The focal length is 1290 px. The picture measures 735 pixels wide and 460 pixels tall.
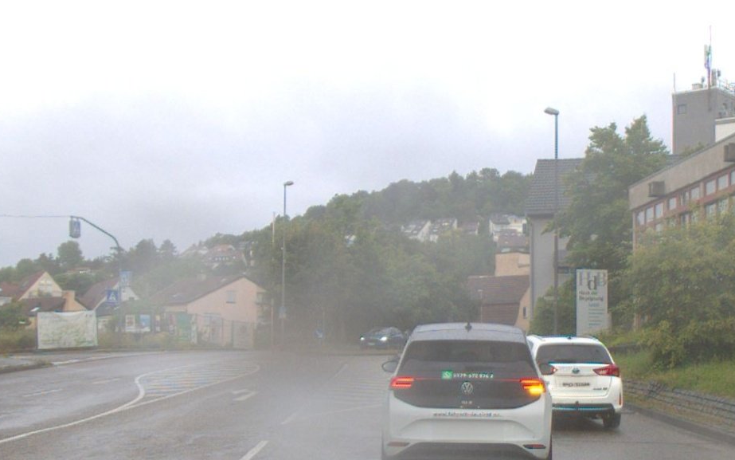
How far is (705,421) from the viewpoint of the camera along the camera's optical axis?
65.4 feet

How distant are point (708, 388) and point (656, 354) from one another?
566 centimetres

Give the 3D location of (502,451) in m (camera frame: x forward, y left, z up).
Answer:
(12.20, -1.30, -2.02)

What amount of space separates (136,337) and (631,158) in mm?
29695

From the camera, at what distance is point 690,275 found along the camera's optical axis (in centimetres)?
2701

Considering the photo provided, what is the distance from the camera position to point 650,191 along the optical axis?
4884 cm

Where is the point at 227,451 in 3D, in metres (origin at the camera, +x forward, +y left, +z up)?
(15.75, 1.71, -2.59)

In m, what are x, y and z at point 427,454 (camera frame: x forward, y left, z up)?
(12.22, -0.57, -2.04)

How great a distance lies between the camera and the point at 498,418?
1221cm

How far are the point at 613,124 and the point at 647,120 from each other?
154cm

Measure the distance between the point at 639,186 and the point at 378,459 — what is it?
1521 inches

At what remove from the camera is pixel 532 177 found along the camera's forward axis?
74.8 m

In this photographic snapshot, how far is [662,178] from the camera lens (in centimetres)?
4875

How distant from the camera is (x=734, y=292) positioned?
88.7 feet

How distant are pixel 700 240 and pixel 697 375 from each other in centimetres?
462

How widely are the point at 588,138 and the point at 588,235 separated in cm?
450

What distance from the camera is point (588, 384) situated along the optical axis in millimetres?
19608

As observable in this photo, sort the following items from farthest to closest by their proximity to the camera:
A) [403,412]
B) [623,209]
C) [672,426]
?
[623,209] > [672,426] > [403,412]

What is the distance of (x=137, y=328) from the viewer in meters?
69.5

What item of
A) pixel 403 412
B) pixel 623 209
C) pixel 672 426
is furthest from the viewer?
pixel 623 209

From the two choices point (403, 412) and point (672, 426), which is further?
point (672, 426)

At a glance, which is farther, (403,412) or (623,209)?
(623,209)
